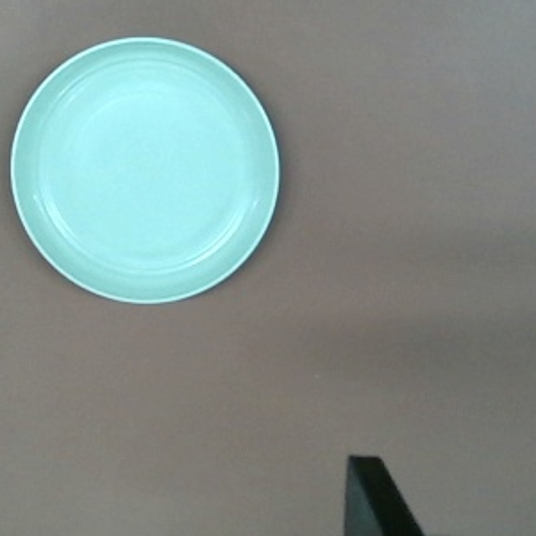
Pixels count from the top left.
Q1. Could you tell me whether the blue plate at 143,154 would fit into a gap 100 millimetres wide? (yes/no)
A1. no

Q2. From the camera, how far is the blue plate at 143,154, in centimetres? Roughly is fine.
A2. about 53 centimetres

